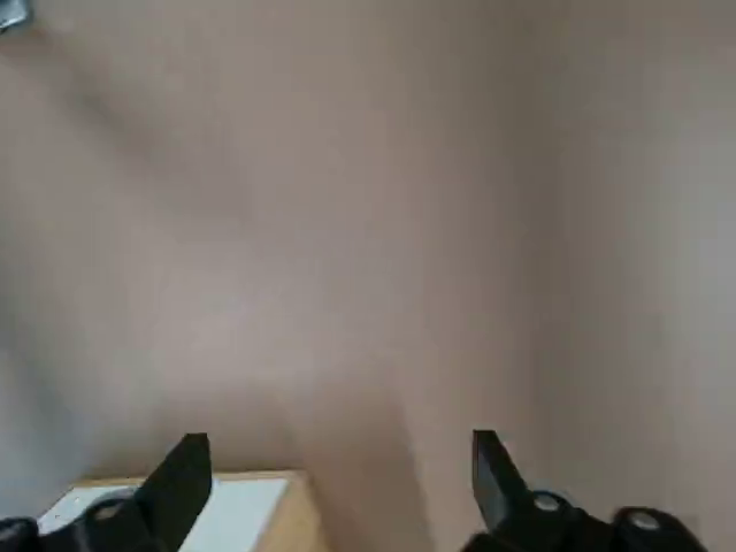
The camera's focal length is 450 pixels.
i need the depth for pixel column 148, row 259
Close to 469 millimeters.
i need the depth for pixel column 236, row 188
The depth is 424 millimeters.
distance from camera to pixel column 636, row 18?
Close to 318 millimeters.
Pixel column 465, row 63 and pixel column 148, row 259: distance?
Somewhere around 363 millimeters.
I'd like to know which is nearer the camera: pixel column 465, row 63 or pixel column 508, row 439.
Pixel column 465, row 63 is nearer the lens.
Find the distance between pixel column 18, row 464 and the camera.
That's 618 millimeters.
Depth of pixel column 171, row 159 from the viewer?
Roughly 429 millimeters from the viewpoint.
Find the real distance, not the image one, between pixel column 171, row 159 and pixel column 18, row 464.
That's roughly 515 millimeters.
